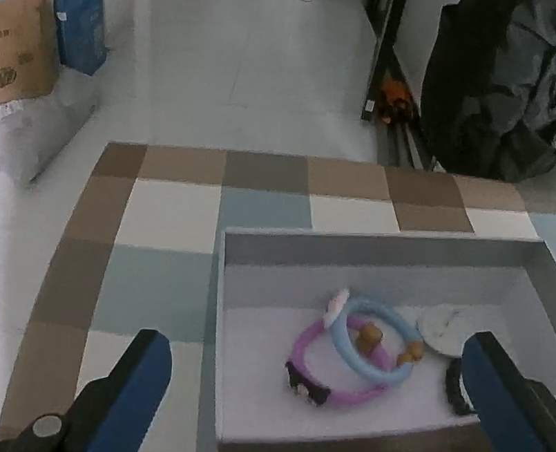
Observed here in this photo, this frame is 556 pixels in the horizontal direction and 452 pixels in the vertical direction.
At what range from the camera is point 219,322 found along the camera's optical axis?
156mm

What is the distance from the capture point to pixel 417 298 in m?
0.24

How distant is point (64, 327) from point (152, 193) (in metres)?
0.12

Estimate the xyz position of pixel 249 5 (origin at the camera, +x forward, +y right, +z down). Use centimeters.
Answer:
(180.3, -14.8, -102.5)

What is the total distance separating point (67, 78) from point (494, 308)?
1109mm

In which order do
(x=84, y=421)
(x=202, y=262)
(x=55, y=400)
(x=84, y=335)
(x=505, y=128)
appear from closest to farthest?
(x=84, y=421) → (x=55, y=400) → (x=84, y=335) → (x=202, y=262) → (x=505, y=128)

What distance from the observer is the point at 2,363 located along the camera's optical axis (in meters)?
0.58

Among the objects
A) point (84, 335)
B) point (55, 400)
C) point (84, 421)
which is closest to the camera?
point (84, 421)

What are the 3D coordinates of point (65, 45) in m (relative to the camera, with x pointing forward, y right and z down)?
(1.008, -0.600, -0.498)

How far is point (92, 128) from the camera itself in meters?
1.03

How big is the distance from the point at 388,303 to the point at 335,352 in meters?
0.04

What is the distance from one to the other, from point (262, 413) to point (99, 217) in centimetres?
16.5

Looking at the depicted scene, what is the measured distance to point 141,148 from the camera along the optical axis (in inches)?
12.63

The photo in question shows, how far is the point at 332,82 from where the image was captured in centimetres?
133.6

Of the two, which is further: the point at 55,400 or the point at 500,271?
the point at 500,271

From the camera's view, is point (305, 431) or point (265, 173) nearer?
point (305, 431)

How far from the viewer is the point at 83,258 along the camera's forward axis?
0.794 ft

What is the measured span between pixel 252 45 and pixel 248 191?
133.5cm

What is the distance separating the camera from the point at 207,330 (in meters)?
0.22

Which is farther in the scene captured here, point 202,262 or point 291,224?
point 291,224

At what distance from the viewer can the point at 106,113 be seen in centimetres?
108.5

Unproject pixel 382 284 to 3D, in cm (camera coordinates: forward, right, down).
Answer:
(22.5, 5.6, 3.2)

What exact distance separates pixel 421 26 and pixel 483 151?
2.365 feet
